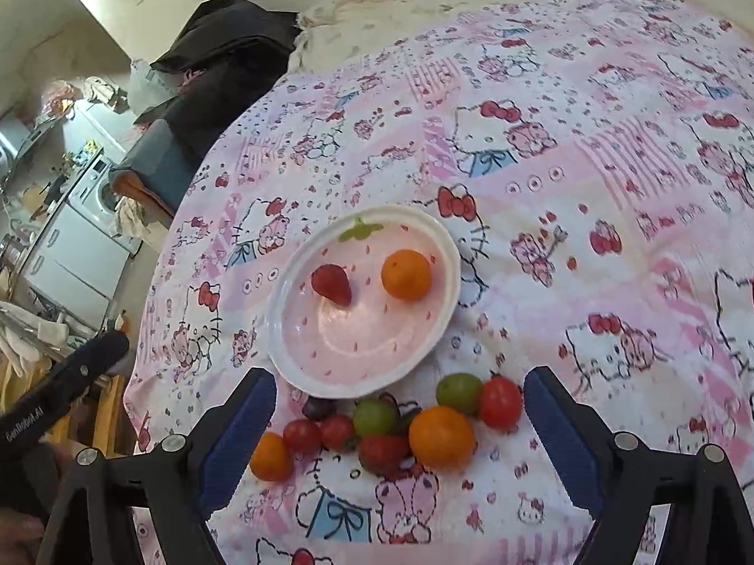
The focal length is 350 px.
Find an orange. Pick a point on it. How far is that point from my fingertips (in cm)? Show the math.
Where the fingertips would meet: at (402, 373), depth ≈ 12.9 cm
Orange: at (406, 275), depth ≈ 28.7 cm
Ahead = object depth - fingertip depth = 28.7 - 12.9 = 15.8 cm
Right of the fingertips ≈ 0.5 cm
Down from the fingertips ≈ -3.8 cm
Straight-line distance = √(ahead² + right² + down²) = √(15.8² + 0.5² + (-3.8)²) = 16.3 cm
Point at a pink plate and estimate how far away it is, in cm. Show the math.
Position in the image: (301, 359)
Edge pixels: (288, 382), (437, 222)
Size in pixels = √((437 - 288)² + (382 - 222)²) = 219 px
Physical size ≈ 19.7 cm
Depth = focal length · physical size / size in pixels = 350 · 19.7 / 219 = 31.5 cm
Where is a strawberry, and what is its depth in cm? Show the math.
Position in the image: (332, 284)
Edge pixels: (314, 270), (351, 294)
Size in pixels = √((351 - 314)² + (294 - 270)²) = 44 px
Physical size ≈ 4.3 cm
Depth = focal length · physical size / size in pixels = 350 · 4.3 / 44 = 34.2 cm
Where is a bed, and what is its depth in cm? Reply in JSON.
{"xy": [639, 185], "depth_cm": 23.3}
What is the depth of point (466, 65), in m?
0.456
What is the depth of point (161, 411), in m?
0.313
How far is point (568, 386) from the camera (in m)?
0.195
